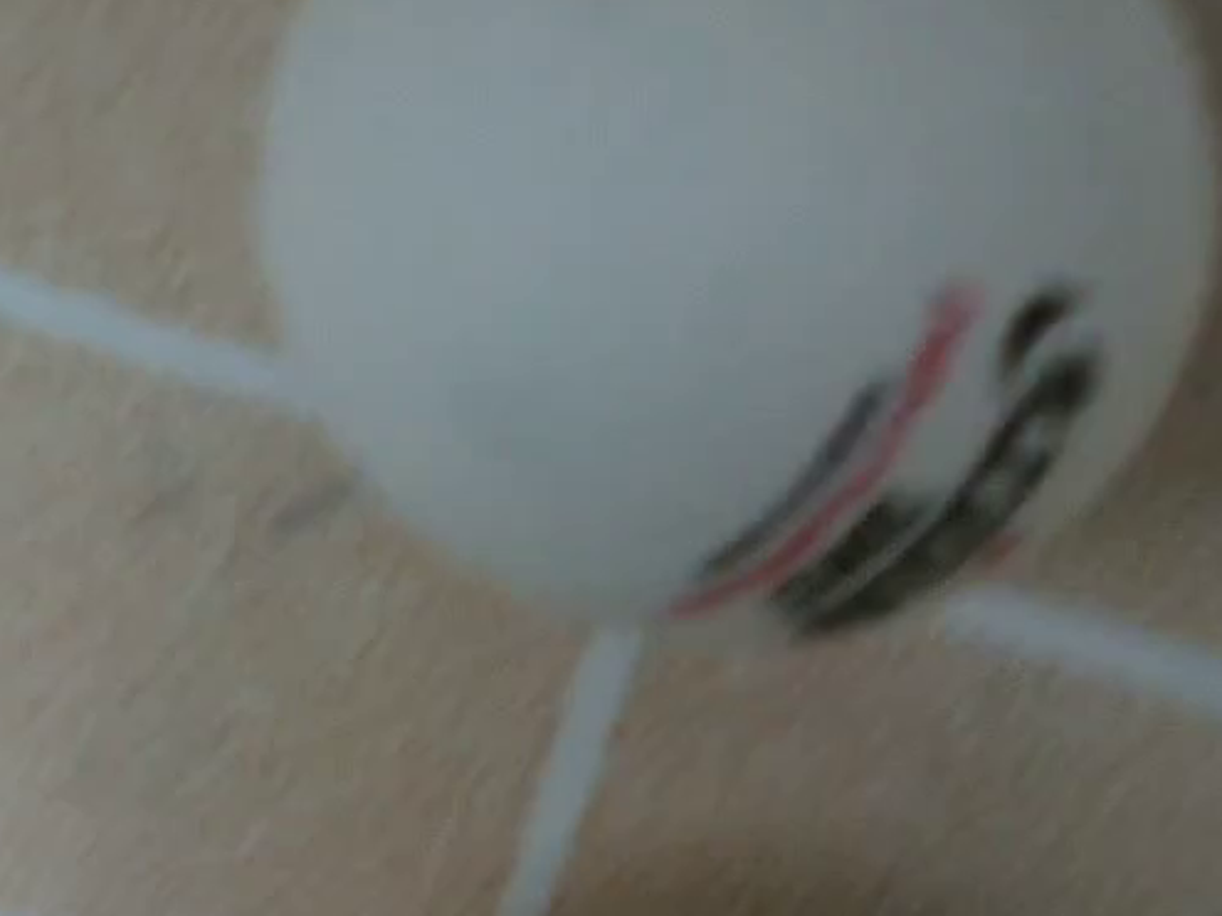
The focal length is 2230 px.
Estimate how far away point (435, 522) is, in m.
0.093
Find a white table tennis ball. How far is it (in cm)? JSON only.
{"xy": [739, 206], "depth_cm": 8.0}
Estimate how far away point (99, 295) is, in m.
0.123
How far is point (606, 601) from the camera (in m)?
0.091
